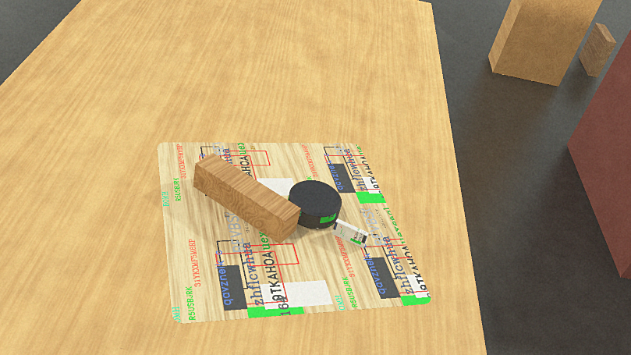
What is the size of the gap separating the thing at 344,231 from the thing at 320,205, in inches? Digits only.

0.3

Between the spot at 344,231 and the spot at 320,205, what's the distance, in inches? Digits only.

2.1

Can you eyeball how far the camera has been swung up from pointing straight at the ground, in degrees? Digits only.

51

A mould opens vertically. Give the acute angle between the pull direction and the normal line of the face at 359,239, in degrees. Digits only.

90

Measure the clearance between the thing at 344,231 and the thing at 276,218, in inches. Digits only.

2.3

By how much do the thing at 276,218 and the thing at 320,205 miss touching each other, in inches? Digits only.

0.5

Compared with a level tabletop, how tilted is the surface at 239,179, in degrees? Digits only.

0

